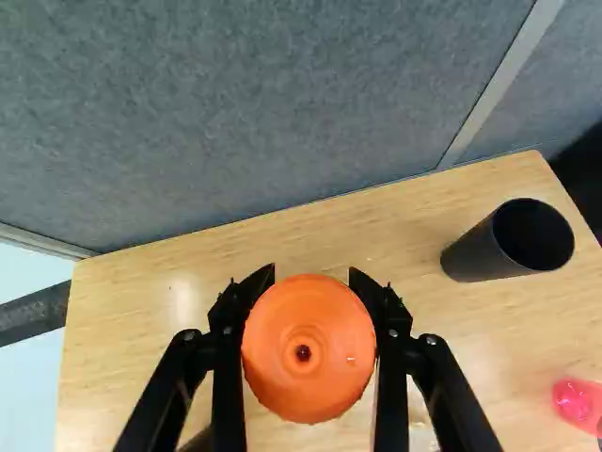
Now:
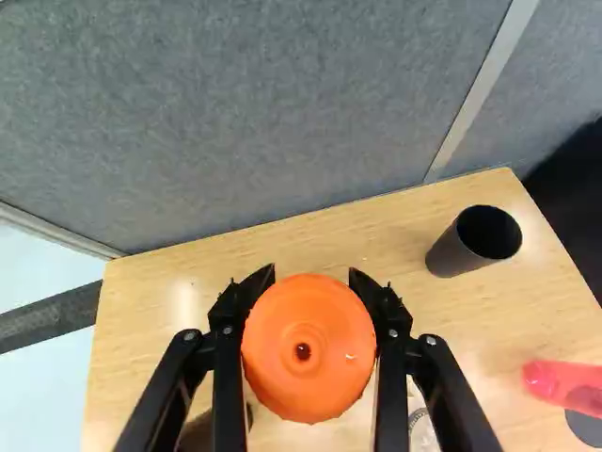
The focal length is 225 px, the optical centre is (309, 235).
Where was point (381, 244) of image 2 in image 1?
[388, 242]
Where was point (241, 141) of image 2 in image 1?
[214, 116]
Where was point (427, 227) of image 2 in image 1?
[442, 222]
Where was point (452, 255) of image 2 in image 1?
[478, 259]
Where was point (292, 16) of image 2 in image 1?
out of view
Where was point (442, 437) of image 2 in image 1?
on the gripper
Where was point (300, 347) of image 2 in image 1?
moved
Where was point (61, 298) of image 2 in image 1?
[50, 291]
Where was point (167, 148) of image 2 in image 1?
[120, 126]
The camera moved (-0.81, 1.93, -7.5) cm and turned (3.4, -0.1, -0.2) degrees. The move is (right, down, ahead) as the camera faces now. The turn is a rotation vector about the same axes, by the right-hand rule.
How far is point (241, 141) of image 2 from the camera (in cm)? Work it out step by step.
Same point in image 1: (214, 116)
Lens distortion: small
Corrected for the turn = (214, 116) rotated by (-3.4, 0.1, 0.2) degrees = (218, 132)
Shift in x = 218 − 241 = -23 px
Pixels from centre = 218 − 309 = -91 px
Depth = (focal length × move right − pixels from centre × move ahead) / shift = (225 × (-0.81) − (-91) × (-7.5)) / (-23) = (-182.25 − 682.5) / (-23) = -864.75 / (-23) = 37.6 cm
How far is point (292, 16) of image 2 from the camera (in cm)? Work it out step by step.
Same point in image 1: out of view, so can't triangulate
Estimated depth ≈ 24.3 cm
